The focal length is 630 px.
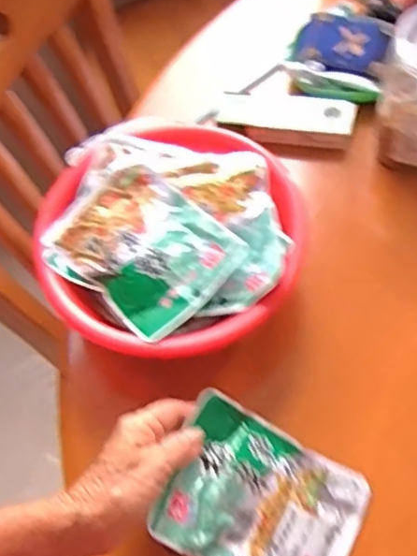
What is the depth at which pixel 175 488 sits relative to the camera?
0.462 meters

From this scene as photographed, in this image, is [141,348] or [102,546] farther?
[141,348]

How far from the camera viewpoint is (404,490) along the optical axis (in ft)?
1.610

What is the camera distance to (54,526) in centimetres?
39.0

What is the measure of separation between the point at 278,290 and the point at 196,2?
1.015 metres

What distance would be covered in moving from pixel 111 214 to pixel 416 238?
0.293m

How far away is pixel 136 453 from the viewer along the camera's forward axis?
16.86 inches

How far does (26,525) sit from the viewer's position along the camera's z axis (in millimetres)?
386

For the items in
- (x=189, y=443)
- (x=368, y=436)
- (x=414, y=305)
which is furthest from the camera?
(x=414, y=305)

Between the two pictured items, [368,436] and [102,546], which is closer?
[102,546]

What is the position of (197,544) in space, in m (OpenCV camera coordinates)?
(-0.007, 0.187, 0.453)

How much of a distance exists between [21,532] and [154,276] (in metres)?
0.212

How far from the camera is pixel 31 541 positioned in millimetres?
386

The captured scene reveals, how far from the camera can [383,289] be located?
1.893 ft

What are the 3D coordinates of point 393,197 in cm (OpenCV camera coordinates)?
(18.6, -8.2, 62.8)

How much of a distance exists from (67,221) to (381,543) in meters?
0.362

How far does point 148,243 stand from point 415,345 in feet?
0.812

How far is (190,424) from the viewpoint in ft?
1.572

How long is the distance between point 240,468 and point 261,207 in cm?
21.5

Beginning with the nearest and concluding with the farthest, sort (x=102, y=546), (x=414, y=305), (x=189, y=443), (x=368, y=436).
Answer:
(x=102, y=546)
(x=189, y=443)
(x=368, y=436)
(x=414, y=305)

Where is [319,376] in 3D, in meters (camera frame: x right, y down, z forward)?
(0.095, 0.084, 0.539)

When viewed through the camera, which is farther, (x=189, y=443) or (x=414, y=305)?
(x=414, y=305)

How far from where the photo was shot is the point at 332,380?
537mm
